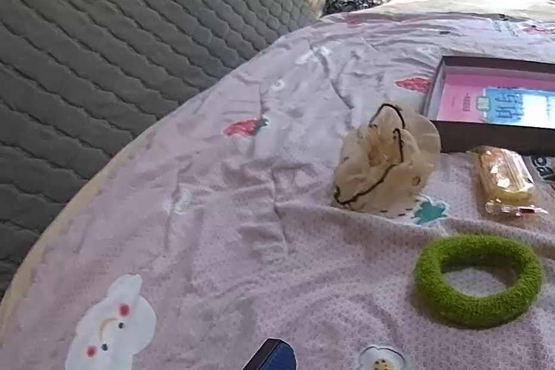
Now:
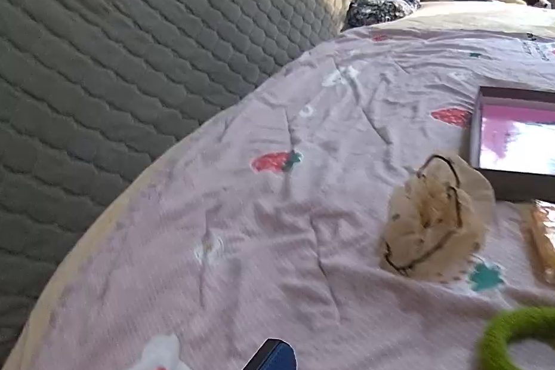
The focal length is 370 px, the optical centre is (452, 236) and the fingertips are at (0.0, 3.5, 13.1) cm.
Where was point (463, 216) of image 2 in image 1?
[406, 153]
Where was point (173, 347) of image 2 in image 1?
[136, 285]
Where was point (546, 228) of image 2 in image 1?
[492, 167]
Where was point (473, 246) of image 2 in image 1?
[414, 181]
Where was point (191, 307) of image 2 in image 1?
[156, 250]
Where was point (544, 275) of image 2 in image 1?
[486, 207]
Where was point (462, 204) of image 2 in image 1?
[406, 142]
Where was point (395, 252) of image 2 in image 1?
[343, 191]
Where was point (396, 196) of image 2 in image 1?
[347, 142]
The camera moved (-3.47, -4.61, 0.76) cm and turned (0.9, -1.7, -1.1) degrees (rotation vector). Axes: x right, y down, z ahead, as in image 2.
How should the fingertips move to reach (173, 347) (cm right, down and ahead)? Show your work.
Same point in image 1: (136, 285)
Lens distortion: too large to triangulate
Depth ≈ 21.0 cm
Right of the camera ≈ -21.0 cm
Down from the camera ≈ 8.4 cm
From the fingertips = (right, down, depth) - fingertips = (-21.0, 8.4, 21.0) - (0.0, 3.5, 13.1) = (-21.0, 4.9, 7.9) cm
Between the fingers? no
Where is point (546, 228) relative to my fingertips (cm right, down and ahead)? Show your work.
Same point in image 1: (492, 167)
Lens distortion: small
With the camera's turn undone = (492, 167) rotated by (-0.9, 1.7, 1.1) degrees = (504, 174)
Shift in y = 174 - 228 = -54 px
Pixels from centre = 174 - 236 = -62 px
Depth = (focal length × move down - pixels from centre × move ahead) / shift = (370 × (-4.61) - (-62) × 0.76) / (-54) = (-1705.7 - (-47.12)) / (-54) = -1658.58 / (-54) = 30.7 cm
Right of the camera ≈ 8.0 cm
Down from the camera ≈ -0.7 cm
From the fingertips = (right, down, depth) - fingertips = (8.0, -0.7, 30.7) - (0.0, 3.5, 13.1) = (8.0, -4.2, 17.6) cm
Between the fingers? no
